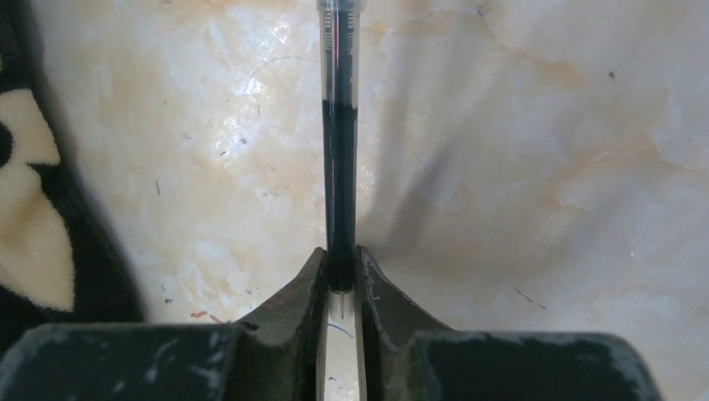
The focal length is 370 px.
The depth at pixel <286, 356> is 5.0 cm.
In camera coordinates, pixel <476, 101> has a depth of 12.4 cm.
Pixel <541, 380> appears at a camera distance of 3.2 cm.
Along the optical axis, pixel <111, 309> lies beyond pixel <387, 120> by 4.9 cm.
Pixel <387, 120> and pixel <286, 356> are 10.1 cm apart.
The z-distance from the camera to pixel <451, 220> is 13.6 cm.
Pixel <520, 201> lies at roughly 12.7 cm from the camera.
